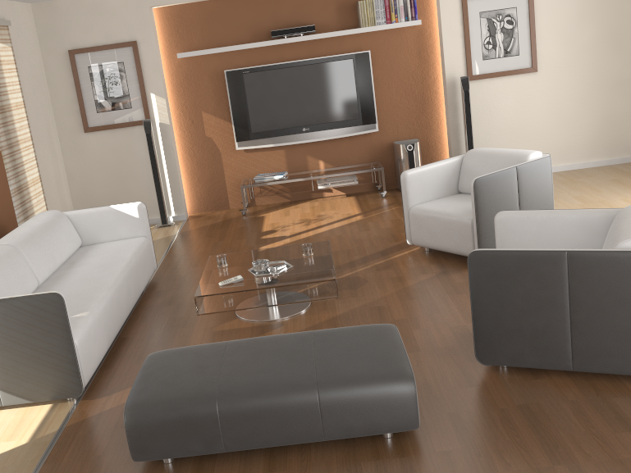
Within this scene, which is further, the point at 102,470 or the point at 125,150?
the point at 125,150

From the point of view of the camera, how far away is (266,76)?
309 inches

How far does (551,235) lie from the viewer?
412cm

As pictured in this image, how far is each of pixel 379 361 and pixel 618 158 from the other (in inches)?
229

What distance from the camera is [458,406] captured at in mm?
3480

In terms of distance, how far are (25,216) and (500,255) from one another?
15.4 ft

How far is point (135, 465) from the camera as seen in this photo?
330 centimetres

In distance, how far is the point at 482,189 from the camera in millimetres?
5209

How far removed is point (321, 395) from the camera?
3132 millimetres

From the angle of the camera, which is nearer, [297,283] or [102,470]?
[102,470]

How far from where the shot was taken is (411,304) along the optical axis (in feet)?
15.7

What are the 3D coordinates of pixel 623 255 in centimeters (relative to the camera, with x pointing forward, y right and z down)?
(332, 138, 8)

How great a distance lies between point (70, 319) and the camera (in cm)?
416

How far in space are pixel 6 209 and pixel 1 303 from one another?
2.48 metres

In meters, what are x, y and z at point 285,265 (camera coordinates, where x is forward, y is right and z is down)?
(4.90, -0.20, 0.19)

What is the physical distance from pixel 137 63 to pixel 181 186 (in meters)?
1.41

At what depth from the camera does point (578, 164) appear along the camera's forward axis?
26.4 ft

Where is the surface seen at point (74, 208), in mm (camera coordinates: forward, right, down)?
(8007, -2692, -311)

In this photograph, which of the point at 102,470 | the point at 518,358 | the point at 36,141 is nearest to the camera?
the point at 102,470

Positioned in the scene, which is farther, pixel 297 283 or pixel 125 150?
pixel 125 150

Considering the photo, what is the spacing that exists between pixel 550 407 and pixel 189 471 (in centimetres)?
164

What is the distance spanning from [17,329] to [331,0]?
5.27 meters

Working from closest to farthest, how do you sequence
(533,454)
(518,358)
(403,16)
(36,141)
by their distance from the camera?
(533,454), (518,358), (36,141), (403,16)
